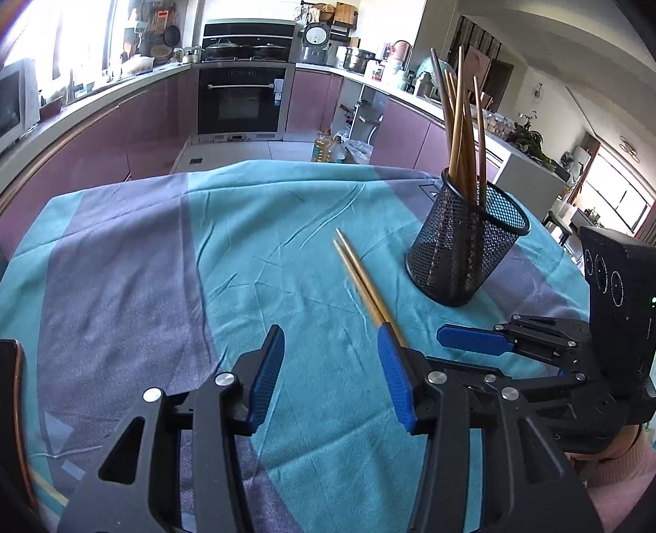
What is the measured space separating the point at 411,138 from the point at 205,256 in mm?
1153

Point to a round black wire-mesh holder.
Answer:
(464, 245)

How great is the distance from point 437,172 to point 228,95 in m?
1.897

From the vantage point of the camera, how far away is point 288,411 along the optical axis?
13.0 centimetres

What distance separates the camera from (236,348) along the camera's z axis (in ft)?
0.493

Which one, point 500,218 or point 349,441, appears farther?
point 500,218

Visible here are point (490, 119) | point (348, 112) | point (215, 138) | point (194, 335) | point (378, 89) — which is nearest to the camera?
point (194, 335)

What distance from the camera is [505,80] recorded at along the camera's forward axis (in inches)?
97.64

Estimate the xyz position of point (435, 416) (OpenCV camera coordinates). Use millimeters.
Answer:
(32, 44, 61)

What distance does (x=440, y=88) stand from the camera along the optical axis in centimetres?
16.7

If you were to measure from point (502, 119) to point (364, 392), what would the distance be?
126.3 cm

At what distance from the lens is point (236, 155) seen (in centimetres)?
190.1

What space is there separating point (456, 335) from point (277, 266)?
0.492 ft

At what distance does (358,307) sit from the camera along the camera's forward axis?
7.61 inches

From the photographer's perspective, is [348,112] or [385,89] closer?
[385,89]

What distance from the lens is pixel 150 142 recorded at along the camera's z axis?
97.8cm

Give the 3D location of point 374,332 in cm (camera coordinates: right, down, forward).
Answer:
(3.4, 4.8, 18.1)

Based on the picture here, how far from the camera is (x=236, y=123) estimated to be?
197.0 centimetres
